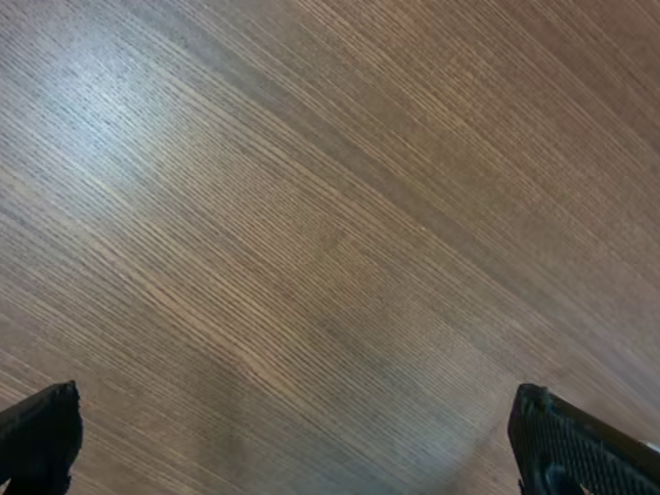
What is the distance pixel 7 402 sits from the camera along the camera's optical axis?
0.222 meters

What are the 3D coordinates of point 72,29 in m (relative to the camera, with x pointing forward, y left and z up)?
(0.223, 0.135, 0.114)

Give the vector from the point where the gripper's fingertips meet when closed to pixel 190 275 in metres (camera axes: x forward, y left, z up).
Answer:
(0.148, 0.070, 0.018)

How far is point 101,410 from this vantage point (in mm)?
234

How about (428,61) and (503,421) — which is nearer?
(428,61)

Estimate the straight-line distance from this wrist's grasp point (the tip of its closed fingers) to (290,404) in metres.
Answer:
0.177

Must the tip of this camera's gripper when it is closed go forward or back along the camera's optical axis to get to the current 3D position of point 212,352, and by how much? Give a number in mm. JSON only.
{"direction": "forward", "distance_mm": 153}

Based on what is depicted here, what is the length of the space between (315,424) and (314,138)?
0.553 ft

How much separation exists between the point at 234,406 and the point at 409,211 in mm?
154

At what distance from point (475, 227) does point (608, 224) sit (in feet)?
0.325

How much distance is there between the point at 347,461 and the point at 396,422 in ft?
0.125

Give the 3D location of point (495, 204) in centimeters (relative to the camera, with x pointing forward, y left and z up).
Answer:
(28.9, -10.4, 2.7)

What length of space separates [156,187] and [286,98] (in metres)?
0.089

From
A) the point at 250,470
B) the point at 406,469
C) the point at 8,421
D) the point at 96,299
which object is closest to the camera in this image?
the point at 8,421

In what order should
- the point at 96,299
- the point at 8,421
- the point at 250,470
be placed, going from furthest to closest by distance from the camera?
the point at 250,470
the point at 96,299
the point at 8,421

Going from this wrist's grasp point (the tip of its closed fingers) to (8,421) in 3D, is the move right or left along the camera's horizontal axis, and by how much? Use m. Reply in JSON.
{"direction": "left", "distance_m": 0.046}

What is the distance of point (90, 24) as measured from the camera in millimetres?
225

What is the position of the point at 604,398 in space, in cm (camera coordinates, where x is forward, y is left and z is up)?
(31.7, -18.8, -10.3)

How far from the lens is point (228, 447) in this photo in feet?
0.830

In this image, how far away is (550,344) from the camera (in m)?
0.304

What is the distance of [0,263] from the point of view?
0.218 m

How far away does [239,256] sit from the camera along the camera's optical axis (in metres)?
0.250

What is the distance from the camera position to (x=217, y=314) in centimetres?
24.8

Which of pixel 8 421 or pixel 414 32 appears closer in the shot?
pixel 8 421

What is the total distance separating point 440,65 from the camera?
27.6 cm

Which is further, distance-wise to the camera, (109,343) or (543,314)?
(543,314)

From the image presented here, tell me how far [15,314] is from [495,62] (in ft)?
1.028
